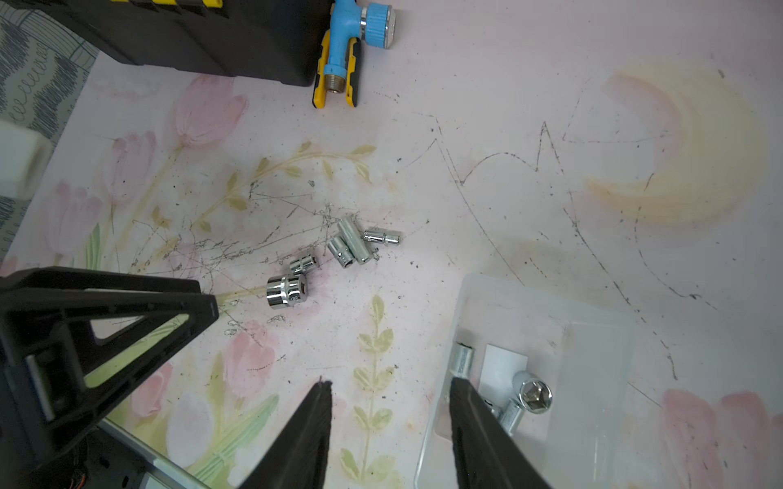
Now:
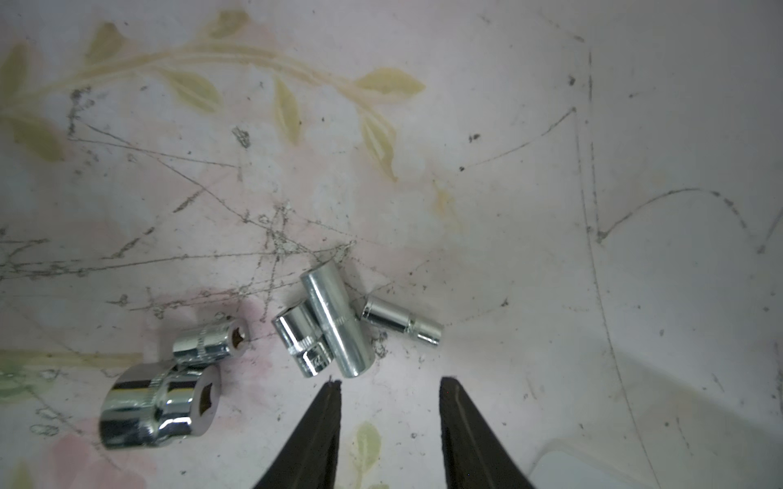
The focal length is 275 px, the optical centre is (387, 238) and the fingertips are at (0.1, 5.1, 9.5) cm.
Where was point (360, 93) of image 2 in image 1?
[353, 156]
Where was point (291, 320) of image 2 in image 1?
[335, 242]
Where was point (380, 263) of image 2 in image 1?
[370, 217]
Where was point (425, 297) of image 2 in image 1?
[391, 227]
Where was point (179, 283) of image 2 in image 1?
[289, 247]
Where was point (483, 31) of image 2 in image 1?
[394, 123]
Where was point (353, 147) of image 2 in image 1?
[353, 175]
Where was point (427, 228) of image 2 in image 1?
[387, 198]
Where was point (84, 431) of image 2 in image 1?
[247, 328]
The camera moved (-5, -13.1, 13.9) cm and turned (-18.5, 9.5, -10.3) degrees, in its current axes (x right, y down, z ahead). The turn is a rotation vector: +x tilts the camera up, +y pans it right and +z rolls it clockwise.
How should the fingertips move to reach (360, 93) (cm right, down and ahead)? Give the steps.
Same point in image 1: (353, 156)
Lens distortion: small, but non-square pixels can throw off triangulation
Estimated depth ≈ 12.2 cm
Right of the camera ≈ -1.2 cm
Down from the camera ≈ -6.0 cm
Offset = (right, down, depth) − fingertips = (-1.2, -6.0, 12.2) − (0.1, 5.1, 9.5) = (-1.3, -11.1, 2.7) cm
Is that point where the fingertips would close? no
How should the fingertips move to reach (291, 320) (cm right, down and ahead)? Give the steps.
Same point in image 1: (335, 242)
Lens distortion: small
Without the rotation = (335, 242) rotated by (18.5, -9.5, 10.3) degrees = (290, 133)
Parallax in y = 133 − 320 = -187 px
Pixels from centre = 133 − 238 = -105 px
Depth = (focal length × move down − pixels from centre × move ahead) ÷ parallax = (275 × (-13.1) − (-105) × 13.9) ÷ (-187) = (-3602.5 − (-1459.5)) ÷ (-187) = -2143 ÷ (-187) = 11.5 cm
Right of the camera ≈ -4.0 cm
Down from the camera ≈ 3.2 cm
Offset = (right, down, depth) − fingertips = (-4.0, 3.2, 11.5) − (0.1, 5.1, 9.5) = (-4.1, -1.9, 2.0) cm
Is that point where the fingertips would close? no
